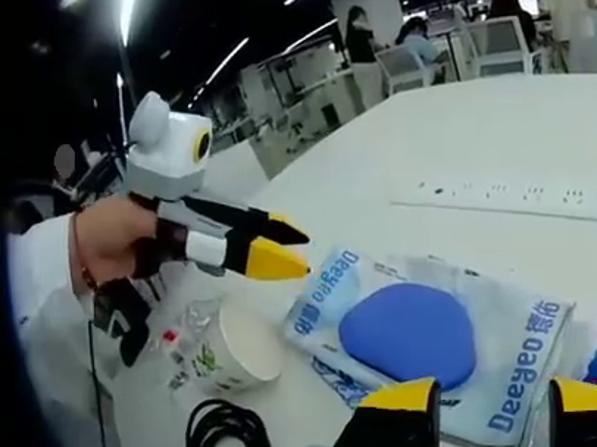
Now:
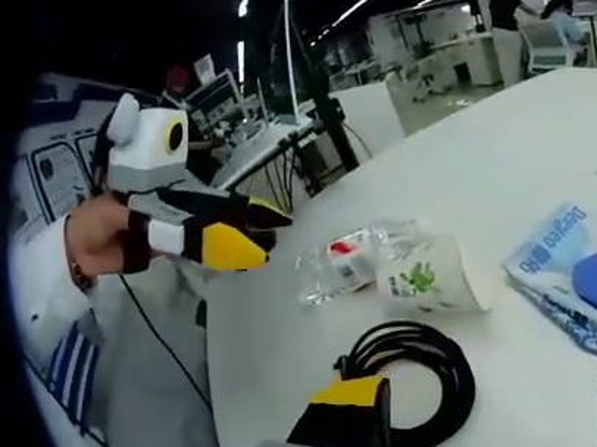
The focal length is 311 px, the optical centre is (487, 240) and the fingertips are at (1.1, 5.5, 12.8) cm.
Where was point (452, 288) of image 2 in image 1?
[229, 365]
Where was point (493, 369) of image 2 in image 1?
[283, 438]
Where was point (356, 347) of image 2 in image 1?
[189, 428]
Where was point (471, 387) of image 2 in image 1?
out of view
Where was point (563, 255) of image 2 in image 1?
[333, 308]
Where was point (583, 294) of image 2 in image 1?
[349, 350]
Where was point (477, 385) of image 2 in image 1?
out of view
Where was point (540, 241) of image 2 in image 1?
[309, 298]
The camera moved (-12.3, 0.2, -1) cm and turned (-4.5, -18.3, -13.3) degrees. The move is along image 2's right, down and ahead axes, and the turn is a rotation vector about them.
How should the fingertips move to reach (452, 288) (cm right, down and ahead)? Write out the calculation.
In image 1: (229, 365)
Lens distortion: too large to triangulate
Depth ≈ 22.7 cm
Right of the camera = (x - centre x) × depth / focal length = (452 - 487) × 22.7 / 311 = -2.6 cm
Down from the camera = (y - centre y) × depth / focal length = (288 - 240) × 22.7 / 311 = 3.5 cm
Offset = (right, down, depth) - fingertips = (-2.6, 3.5, 22.7) - (1.1, 5.5, 12.8) = (-3.7, -2.0, 9.9) cm
Between the fingers? no
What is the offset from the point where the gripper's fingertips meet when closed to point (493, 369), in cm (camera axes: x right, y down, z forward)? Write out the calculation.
In image 1: (283, 438)
Lens distortion: too large to triangulate
Depth ≈ 21.8 cm
Right of the camera ≈ 0.4 cm
Down from the camera ≈ 9.7 cm
Offset = (right, down, depth) - fingertips = (0.4, 9.7, 21.8) - (1.1, 5.5, 12.8) = (-0.7, 4.2, 9.0) cm
Between the fingers? no
